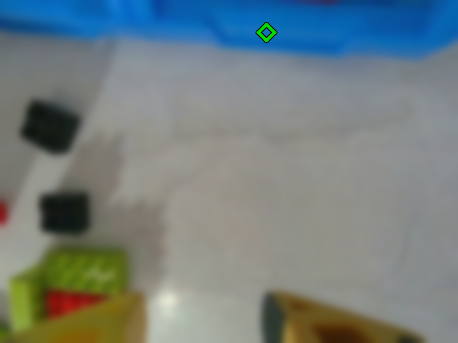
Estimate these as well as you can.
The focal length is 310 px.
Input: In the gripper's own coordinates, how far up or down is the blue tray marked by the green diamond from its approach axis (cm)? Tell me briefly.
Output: Around 7.6 cm up, I think.
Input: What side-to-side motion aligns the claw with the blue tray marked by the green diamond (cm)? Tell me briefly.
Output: It comes to 3.3 cm right.
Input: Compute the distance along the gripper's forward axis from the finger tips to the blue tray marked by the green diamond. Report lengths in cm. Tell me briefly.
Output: Estimated 11.6 cm.
